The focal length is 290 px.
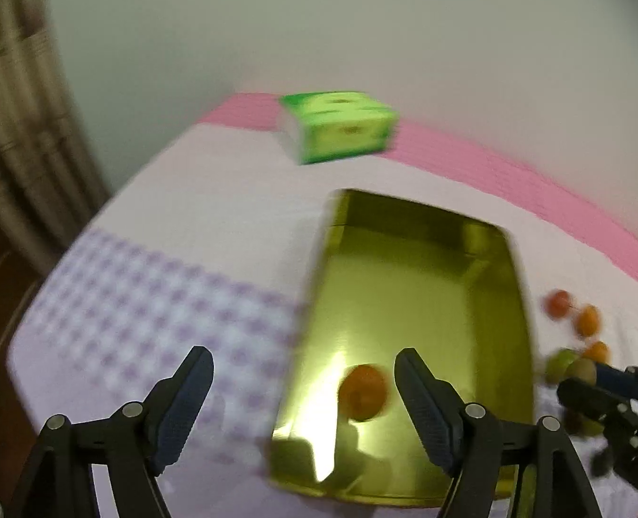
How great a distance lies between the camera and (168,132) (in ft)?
2.059

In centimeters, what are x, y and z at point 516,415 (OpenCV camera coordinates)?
(15.1, 11.3, 15.7)

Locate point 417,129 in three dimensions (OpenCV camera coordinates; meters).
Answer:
(0.170, -0.221, 0.444)

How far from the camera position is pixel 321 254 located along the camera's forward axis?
22.2 centimetres

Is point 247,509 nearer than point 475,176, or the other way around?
point 247,509

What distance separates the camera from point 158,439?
0.190ft

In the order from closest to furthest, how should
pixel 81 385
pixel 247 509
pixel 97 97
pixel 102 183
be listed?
pixel 247 509 < pixel 81 385 < pixel 97 97 < pixel 102 183

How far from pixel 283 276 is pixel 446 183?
0.260 metres

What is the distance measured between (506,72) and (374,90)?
0.773 ft

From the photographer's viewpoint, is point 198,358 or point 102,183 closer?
point 198,358

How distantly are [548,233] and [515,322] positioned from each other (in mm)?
231

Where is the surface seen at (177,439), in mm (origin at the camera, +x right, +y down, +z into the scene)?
(-41, 53, 67)

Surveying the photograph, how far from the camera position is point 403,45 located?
35.8 cm

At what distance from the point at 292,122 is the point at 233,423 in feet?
1.086

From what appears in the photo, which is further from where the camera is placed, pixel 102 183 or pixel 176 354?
pixel 102 183

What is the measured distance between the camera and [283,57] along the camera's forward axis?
1.401ft

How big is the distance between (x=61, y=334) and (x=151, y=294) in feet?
0.362

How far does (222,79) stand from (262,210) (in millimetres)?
393

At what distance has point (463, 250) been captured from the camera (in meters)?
0.277

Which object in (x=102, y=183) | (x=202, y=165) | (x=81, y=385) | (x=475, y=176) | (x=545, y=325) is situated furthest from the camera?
(x=102, y=183)

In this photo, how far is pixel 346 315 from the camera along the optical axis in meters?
0.232

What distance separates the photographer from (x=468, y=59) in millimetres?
335

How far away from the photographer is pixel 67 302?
0.686 ft
